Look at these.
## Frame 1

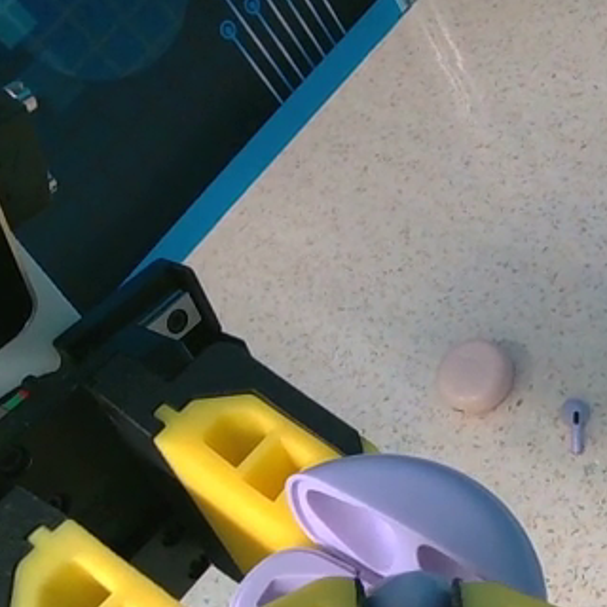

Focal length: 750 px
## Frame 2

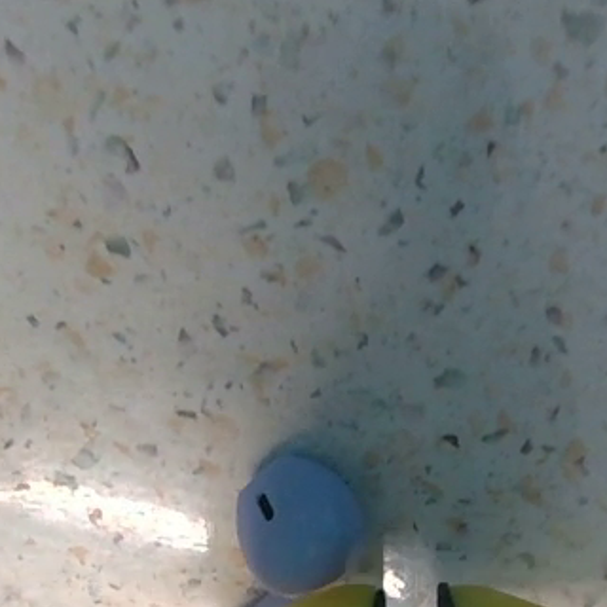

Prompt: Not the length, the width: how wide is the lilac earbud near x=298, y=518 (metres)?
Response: 0.016m.

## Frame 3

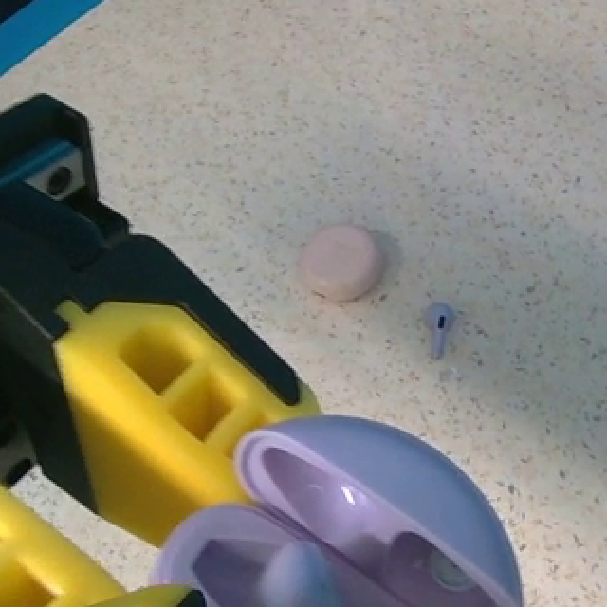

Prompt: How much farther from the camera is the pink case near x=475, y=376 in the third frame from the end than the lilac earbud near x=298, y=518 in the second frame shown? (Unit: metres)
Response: 0.370m.

